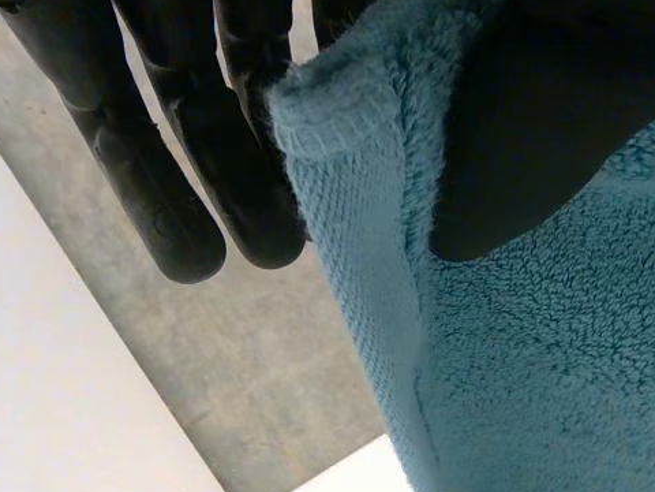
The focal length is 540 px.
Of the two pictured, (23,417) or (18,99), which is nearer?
(23,417)

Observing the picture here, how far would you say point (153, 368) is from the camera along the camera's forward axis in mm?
642

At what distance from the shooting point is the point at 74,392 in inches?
19.13

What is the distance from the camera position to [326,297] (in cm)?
63.3

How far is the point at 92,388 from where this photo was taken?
51.4 cm

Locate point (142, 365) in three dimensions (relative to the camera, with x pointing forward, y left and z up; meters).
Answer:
(0.643, 0.224, -0.145)

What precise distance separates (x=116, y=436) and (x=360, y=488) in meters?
0.249

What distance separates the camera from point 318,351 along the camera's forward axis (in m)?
0.634

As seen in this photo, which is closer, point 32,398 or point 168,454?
point 32,398

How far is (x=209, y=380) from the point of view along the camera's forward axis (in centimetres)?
64.0

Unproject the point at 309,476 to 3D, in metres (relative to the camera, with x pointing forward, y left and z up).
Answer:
(0.634, 0.022, -0.279)

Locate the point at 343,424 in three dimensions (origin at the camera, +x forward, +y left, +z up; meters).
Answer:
(0.634, -0.019, -0.215)

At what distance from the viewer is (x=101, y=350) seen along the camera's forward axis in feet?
1.879

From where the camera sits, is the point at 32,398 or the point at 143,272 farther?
the point at 143,272

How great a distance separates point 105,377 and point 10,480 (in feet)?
0.603

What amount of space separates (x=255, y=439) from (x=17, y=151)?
1.458ft

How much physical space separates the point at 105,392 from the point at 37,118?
0.339 m

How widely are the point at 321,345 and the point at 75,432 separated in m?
0.280

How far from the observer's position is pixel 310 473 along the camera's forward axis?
0.634 m

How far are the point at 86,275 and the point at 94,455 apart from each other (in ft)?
0.820

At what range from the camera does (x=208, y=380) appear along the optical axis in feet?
2.101
